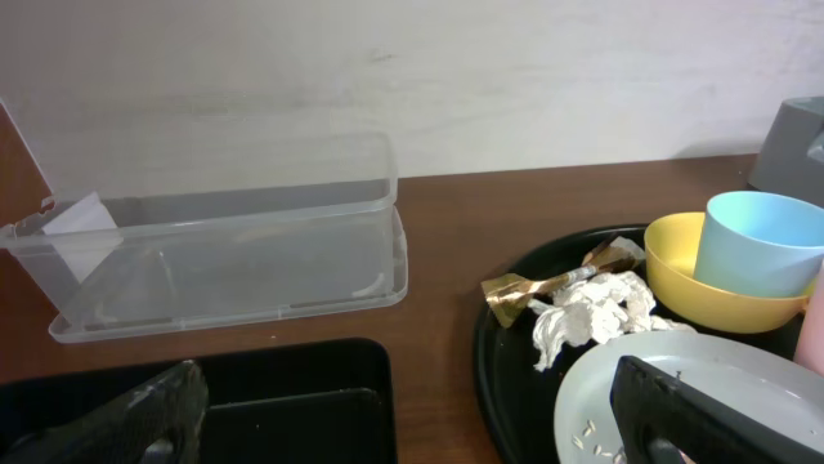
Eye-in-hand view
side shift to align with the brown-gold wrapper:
18.2 centimetres right
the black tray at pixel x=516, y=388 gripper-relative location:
7.2 centimetres right, 15.0 centimetres down and 14.0 centimetres forward
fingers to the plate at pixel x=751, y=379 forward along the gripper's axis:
13.1 centimetres
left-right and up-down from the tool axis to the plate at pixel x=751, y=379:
22.2 centimetres right and 13.3 centimetres down
